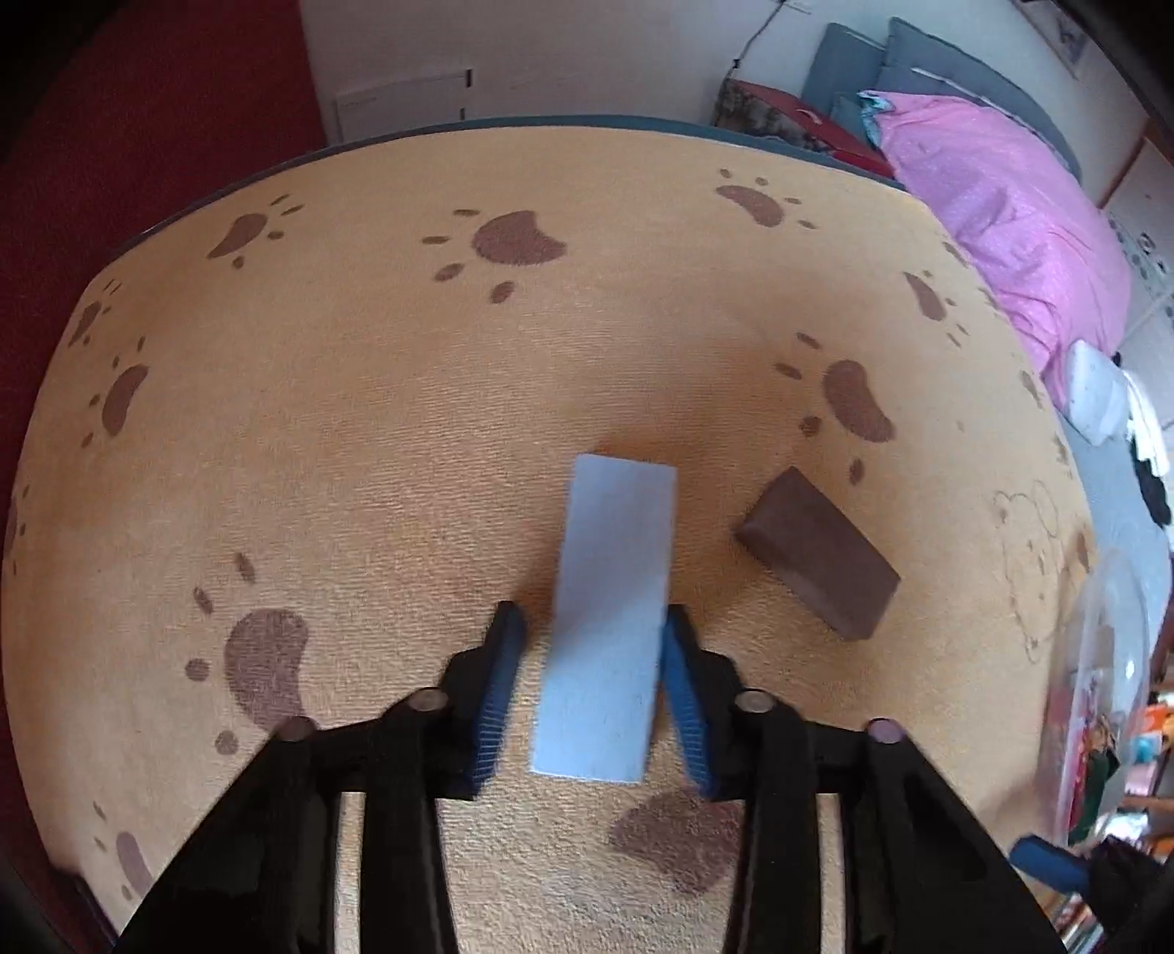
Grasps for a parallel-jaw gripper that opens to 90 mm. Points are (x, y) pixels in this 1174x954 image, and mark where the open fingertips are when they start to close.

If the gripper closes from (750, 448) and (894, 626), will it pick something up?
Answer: Yes

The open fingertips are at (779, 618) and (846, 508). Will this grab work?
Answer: Yes

